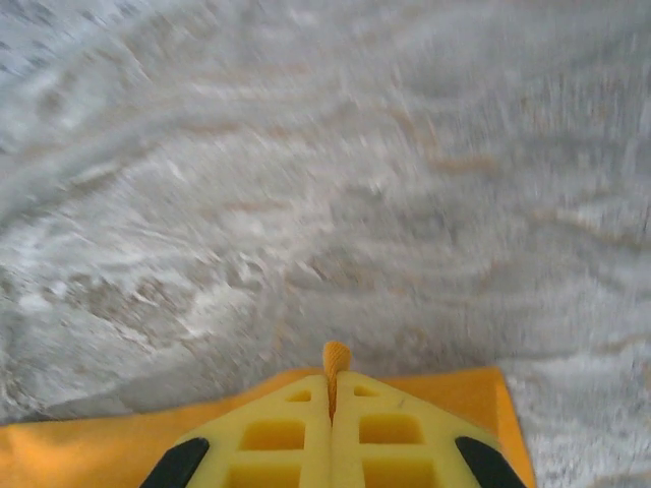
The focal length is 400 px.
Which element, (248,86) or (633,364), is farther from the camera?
(248,86)

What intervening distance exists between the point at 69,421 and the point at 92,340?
5.8cm

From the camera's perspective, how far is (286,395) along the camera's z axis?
0.261 ft

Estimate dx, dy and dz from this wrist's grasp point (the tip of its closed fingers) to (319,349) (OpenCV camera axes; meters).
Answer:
(-0.005, 0.022, 0.123)

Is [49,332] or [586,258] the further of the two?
[49,332]

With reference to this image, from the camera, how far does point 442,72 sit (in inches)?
8.28

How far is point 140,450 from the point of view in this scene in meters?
0.245

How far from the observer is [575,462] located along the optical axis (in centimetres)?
16.7

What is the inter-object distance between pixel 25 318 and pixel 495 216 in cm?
35.0

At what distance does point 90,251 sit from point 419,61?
0.262 meters

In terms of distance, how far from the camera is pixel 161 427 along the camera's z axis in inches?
9.64

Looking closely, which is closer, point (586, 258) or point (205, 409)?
point (586, 258)

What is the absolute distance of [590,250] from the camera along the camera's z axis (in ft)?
0.574

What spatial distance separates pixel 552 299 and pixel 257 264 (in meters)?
0.156

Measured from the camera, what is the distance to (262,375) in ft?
0.747

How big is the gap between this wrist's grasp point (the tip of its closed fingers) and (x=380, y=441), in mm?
22

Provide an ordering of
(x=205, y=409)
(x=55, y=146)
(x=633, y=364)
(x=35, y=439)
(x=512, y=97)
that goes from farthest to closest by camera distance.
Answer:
(x=55, y=146)
(x=35, y=439)
(x=205, y=409)
(x=512, y=97)
(x=633, y=364)

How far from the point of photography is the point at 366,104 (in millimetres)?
225

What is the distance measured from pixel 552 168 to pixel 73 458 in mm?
337

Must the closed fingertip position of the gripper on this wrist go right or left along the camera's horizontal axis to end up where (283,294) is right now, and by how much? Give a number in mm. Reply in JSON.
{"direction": "left", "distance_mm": 26}

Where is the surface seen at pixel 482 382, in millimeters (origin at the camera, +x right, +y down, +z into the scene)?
(72, 64, 183)

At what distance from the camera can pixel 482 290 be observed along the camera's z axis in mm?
190

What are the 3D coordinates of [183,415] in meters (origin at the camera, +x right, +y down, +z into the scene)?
(-0.088, 0.105, 0.242)

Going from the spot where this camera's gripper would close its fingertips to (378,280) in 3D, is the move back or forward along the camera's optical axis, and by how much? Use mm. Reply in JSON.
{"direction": "forward", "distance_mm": 116}

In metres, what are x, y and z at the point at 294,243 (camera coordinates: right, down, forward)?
(-0.019, -0.001, 0.231)

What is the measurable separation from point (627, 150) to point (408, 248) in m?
0.106

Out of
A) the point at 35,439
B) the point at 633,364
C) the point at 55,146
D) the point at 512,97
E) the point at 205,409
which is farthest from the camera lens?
the point at 55,146
